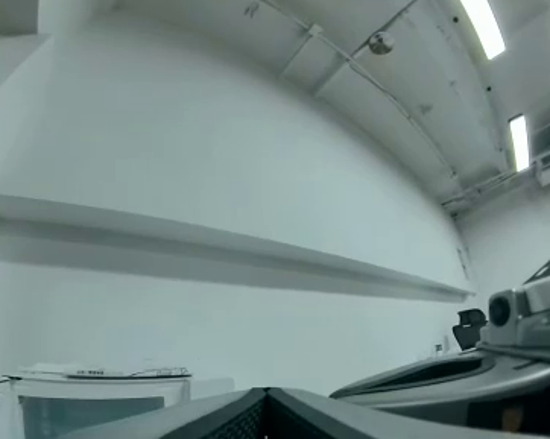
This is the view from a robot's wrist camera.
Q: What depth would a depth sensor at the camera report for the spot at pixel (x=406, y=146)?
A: 2.59 m
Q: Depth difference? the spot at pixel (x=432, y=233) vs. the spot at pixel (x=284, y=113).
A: 0.89 m
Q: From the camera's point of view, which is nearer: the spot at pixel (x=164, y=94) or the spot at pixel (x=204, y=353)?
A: The spot at pixel (x=204, y=353)
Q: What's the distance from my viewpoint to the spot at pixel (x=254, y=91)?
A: 1.44 m
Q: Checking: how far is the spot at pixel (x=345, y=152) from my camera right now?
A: 1.81 m
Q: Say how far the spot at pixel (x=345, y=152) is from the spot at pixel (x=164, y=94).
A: 1.33 m
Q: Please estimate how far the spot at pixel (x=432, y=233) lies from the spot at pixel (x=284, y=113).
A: 2.13 m
